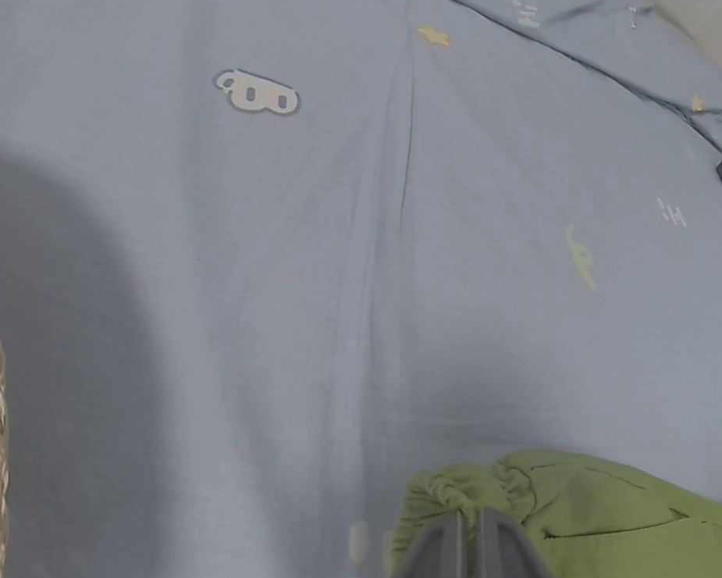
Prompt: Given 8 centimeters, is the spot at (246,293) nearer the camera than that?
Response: no

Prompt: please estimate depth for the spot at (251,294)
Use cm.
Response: 18.0

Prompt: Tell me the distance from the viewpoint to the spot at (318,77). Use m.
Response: 0.256

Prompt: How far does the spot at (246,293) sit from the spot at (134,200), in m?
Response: 0.071

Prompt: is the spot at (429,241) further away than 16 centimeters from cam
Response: yes

